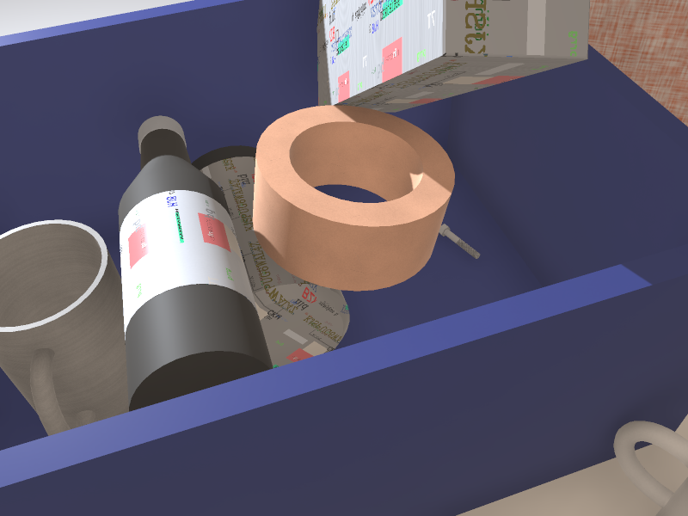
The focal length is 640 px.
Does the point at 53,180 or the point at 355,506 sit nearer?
the point at 355,506

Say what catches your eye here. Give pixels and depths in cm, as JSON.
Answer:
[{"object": "bolt", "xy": [457, 241], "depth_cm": 47.9}, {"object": "mug", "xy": [70, 336], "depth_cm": 32.2}, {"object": "bottle", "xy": [182, 278], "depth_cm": 27.5}]

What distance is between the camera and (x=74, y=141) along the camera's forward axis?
1.437 ft

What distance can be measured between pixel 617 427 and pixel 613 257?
94 millimetres

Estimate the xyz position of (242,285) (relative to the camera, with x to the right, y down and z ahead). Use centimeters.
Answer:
(-4.6, 1.2, 29.1)

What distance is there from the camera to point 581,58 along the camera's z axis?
9.05 inches

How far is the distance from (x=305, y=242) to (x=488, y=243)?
0.197m

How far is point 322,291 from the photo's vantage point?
14.18 inches

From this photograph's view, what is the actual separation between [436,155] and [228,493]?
0.723 ft

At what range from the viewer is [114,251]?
49.4 cm

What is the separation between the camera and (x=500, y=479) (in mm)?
332

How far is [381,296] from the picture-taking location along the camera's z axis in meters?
0.453

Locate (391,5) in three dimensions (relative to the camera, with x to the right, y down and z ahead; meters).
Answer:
(0.020, -0.107, 0.271)

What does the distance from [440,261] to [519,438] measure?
19.2cm

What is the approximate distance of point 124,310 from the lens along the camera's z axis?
0.289m

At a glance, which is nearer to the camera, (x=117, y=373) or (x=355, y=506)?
(x=355, y=506)

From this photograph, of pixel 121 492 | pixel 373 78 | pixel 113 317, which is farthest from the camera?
pixel 113 317

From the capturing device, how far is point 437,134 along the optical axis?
540mm
